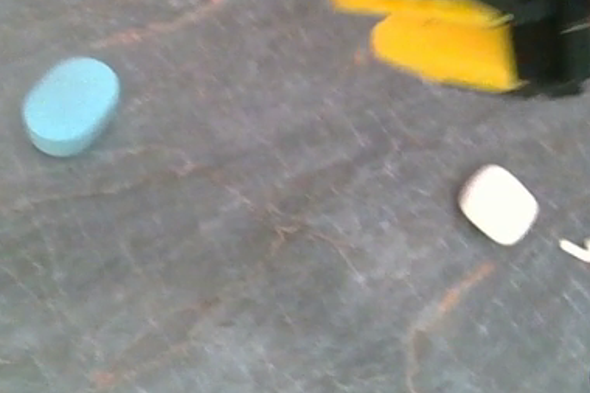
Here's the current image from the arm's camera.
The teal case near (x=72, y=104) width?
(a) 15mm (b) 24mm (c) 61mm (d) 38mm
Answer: c
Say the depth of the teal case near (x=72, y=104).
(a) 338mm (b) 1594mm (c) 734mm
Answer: a
